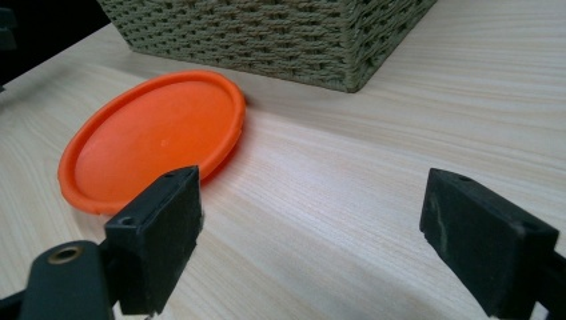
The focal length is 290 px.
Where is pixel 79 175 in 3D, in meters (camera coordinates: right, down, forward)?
(-0.155, 0.012, 0.220)

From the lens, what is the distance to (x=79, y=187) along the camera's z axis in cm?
21.0

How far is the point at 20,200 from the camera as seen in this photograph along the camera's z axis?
24.8cm

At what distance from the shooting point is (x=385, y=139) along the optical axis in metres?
0.182

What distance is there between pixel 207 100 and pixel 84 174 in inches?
4.38

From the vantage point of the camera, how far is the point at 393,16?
22.4 cm

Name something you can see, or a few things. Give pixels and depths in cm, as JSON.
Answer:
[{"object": "plate", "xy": [154, 136], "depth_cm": 24.7}]

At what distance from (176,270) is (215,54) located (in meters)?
0.265

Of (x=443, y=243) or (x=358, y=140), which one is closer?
(x=443, y=243)

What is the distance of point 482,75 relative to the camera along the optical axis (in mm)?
196

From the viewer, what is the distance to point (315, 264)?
0.141 metres

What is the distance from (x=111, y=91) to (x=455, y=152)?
1.226 feet

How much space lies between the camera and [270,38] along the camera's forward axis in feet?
0.765

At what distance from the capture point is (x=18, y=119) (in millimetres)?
382

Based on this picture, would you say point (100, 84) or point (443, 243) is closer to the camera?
point (443, 243)

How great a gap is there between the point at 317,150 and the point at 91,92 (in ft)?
1.093

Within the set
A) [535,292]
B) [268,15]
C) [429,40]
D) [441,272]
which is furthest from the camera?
[429,40]

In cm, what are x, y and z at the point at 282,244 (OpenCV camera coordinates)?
(0.0, 4.5, 15.3)
